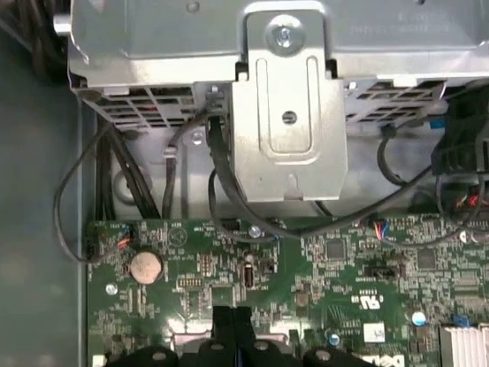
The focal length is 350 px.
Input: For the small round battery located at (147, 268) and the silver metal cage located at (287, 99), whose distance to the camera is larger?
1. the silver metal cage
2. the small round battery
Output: 2
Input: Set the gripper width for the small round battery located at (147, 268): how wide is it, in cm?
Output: 2.0 cm.
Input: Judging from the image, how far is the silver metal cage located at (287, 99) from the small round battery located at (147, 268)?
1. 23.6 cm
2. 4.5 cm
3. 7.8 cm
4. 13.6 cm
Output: 4
